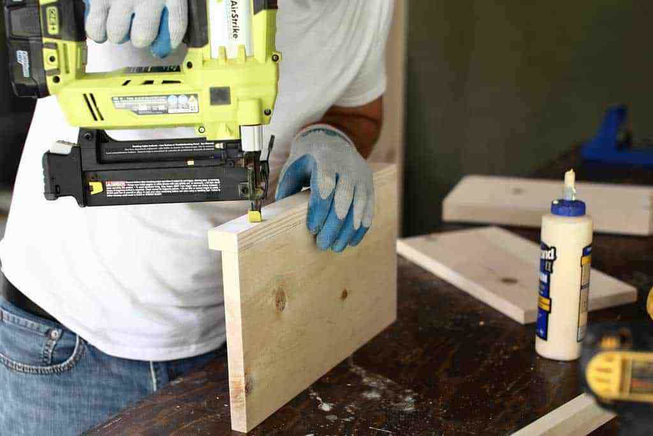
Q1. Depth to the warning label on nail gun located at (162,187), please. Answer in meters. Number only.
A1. 1.106

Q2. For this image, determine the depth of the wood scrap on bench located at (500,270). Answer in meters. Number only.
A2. 1.512

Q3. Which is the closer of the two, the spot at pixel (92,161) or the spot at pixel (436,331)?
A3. spot at pixel (92,161)

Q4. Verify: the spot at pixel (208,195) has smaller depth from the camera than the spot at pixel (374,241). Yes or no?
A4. Yes

